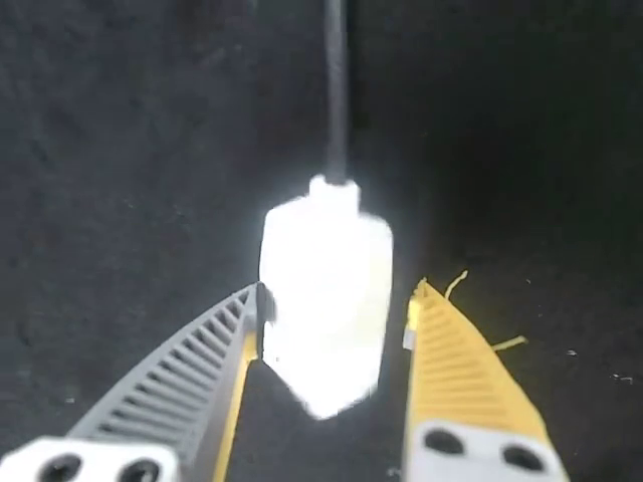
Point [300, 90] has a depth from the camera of 3.9 in.
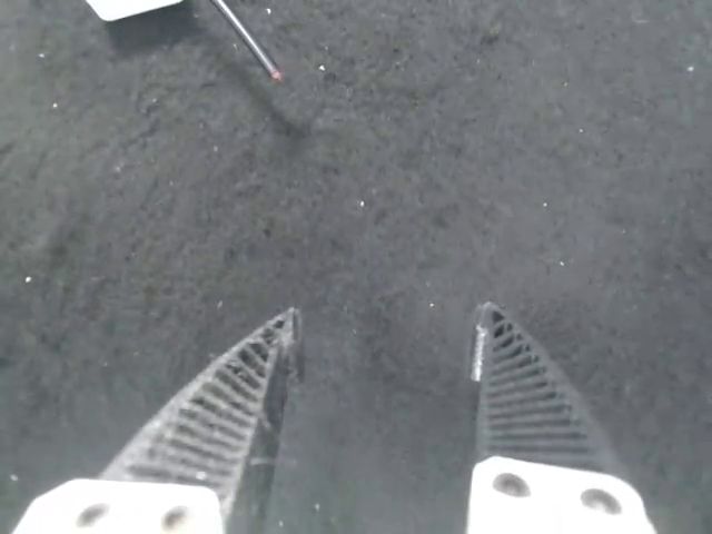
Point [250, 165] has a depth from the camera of 6.3 in.
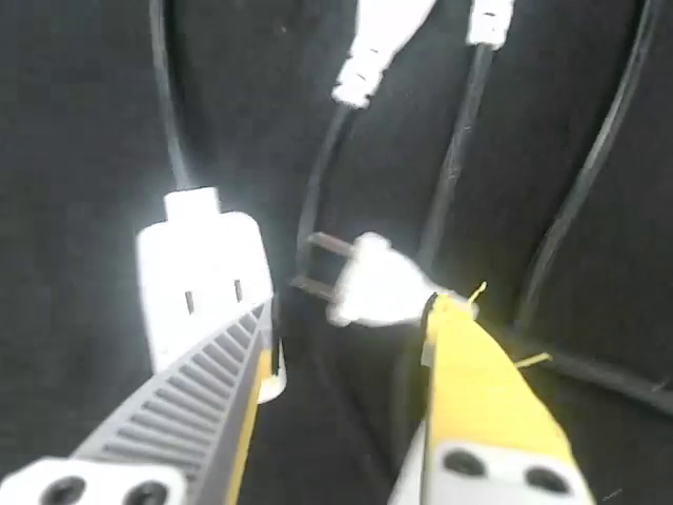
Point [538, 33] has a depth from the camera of 5.3 in.
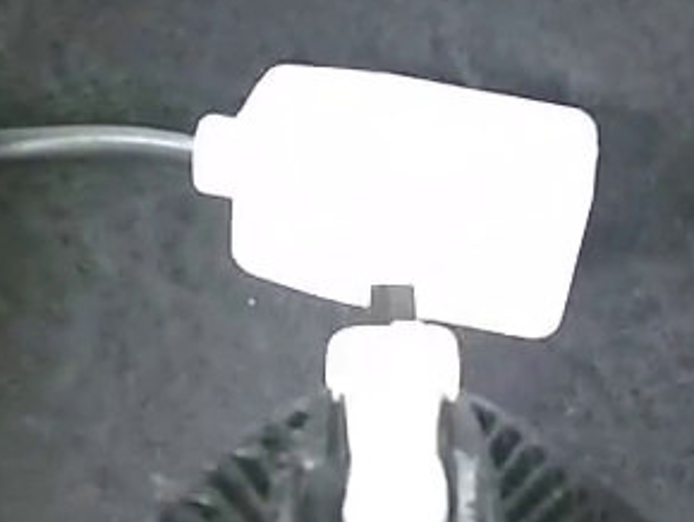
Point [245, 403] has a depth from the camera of 7.7 in.
